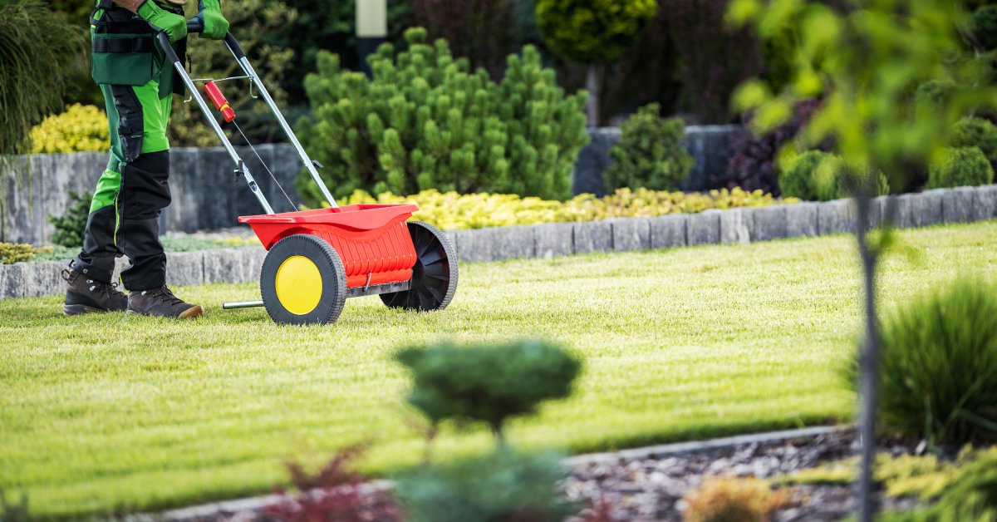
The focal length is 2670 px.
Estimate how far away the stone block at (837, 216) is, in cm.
1695.3
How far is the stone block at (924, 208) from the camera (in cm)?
1743.7
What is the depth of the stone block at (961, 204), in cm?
1757.8
